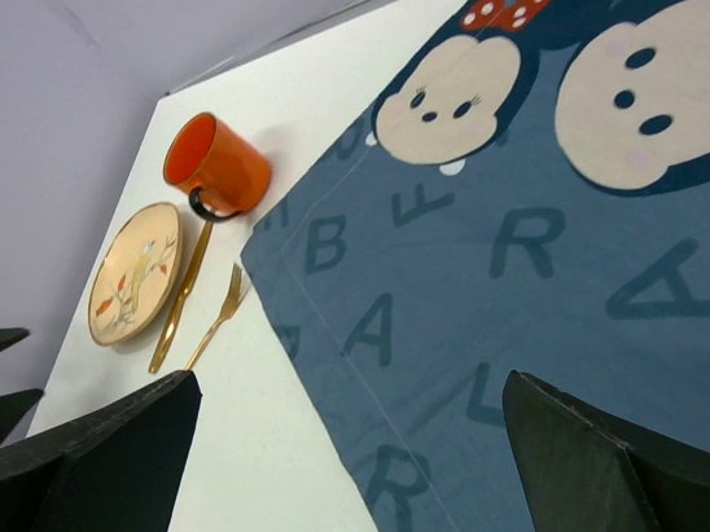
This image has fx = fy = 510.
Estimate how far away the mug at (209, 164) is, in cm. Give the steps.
Real size ≈ 11.8 cm
Edge pixels: (176, 136), (256, 206)
Size in the image = √((256 - 176)² + (206 - 136)²) = 106 px
Depth = focal length × real size / size in the image = 510 × 11.8 / 106 = 56.8 cm
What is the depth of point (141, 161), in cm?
83.0
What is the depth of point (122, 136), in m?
0.870
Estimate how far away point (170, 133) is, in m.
0.801
